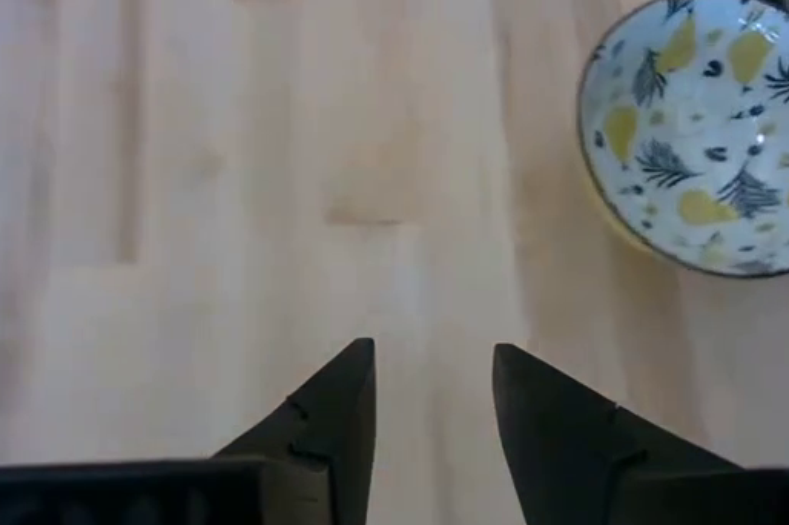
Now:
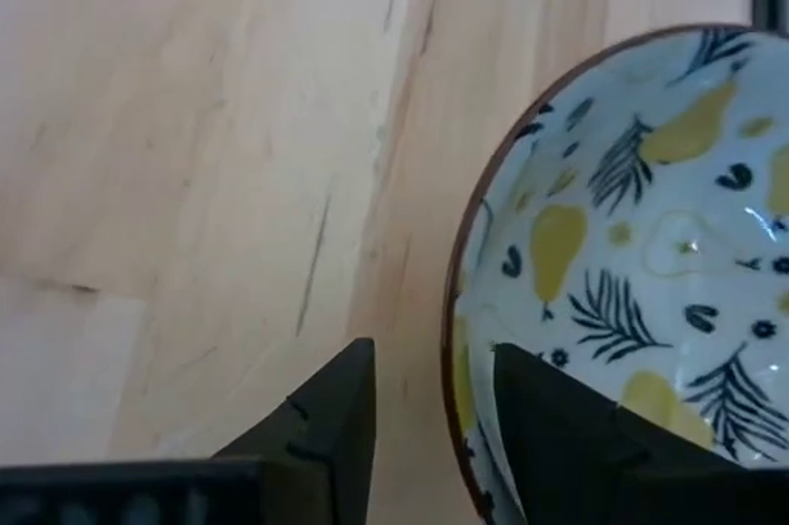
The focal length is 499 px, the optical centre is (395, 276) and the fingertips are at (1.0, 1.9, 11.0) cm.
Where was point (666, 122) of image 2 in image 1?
[664, 47]
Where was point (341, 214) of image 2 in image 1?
[490, 150]
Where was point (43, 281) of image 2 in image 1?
[371, 222]
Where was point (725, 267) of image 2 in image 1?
[723, 122]
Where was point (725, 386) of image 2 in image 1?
[740, 187]
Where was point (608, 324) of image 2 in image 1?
[662, 168]
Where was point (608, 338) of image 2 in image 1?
[663, 175]
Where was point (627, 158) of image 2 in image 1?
[649, 73]
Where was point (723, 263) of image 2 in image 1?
[722, 120]
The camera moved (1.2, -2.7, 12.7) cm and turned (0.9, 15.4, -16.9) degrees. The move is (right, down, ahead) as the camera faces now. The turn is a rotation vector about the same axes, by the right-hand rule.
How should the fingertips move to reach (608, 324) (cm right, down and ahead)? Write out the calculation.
Match in image 1: (662, 168)
Lens distortion: small
Corrected for the turn = (662, 168) rotated by (-0.9, -15.4, 16.9) degrees = (525, 242)
Parallax in x = 525 - 608 = -83 px
Pixels from centre = 525 - 395 = 130 px
Depth = (focal length * move right - pixels from centre * move ahead) / parallax = (499 * 1.2 - 130 * 12.7) / (-83) = (598.8 - 1651) / (-83) = -1052.2 / (-83) = 12.7 cm
Right of the camera = (x - centre x) * depth / focal length = (608 - 395) * 12.7 / 499 = 5.4 cm
Down from the camera = (y - centre y) * depth / focal length = (324 - 276) * 12.7 / 499 = 1.2 cm
From the fingertips = (right, down, depth) - fingertips = (5.4, 1.2, 12.7) - (1.0, 1.9, 11.0) = (4.4, -0.7, 1.7) cm
Between the fingers? no
